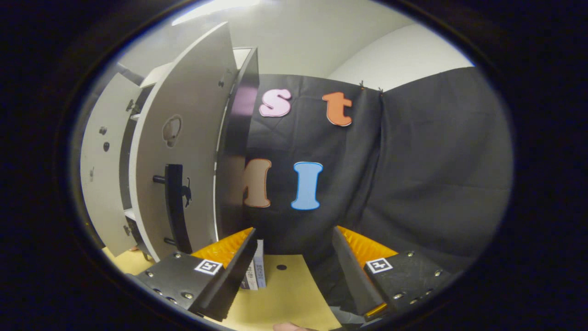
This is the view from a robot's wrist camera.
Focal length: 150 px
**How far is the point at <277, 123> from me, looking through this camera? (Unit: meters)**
It's roughly 0.831 meters from the lens.

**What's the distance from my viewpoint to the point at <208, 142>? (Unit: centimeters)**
Looks like 29.5 centimeters.

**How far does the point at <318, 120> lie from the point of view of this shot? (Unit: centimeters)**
83.8 centimeters or so.

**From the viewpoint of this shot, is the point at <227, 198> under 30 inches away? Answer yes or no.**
Yes.

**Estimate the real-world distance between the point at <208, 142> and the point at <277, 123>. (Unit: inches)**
Around 23.3 inches, point to point.

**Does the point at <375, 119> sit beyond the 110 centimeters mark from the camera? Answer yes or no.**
No.

